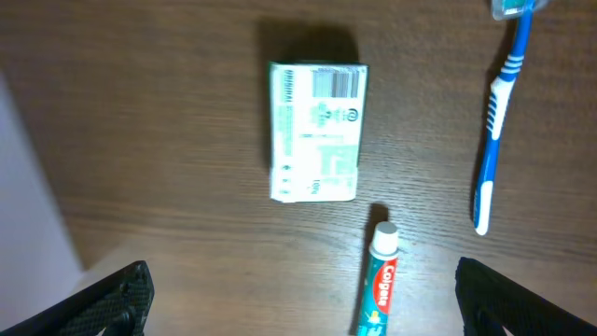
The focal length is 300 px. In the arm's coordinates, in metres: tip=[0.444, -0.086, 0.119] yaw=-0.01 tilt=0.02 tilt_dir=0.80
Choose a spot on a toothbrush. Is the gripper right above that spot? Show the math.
Toothbrush: at (502, 85)
Where the gripper would land: (294, 157)
Gap right in the image: about 0.129 m
Gap up in the image: about 0.041 m
Image right, in the arm's axes = (cos(yaw), sin(yaw)) = (cos(-0.01), sin(-0.01)) = (1.000, -0.010)
Image up, in the arm's axes = (-sin(yaw), cos(yaw)) = (0.010, 1.000)
Move = gap right * image right + gap up * image up = 0.129 * (1.000, -0.010) + 0.041 * (0.010, 1.000) = (0.129, 0.040) m
New position = tip + move = (0.444, -0.086) + (0.129, 0.040) = (0.573, -0.046) m
Distance to move = sqrt(0.129^2 + 0.040^2) = 0.135 m
Lined up (within 0.02 m)? 0.135 >= 0.02, so no
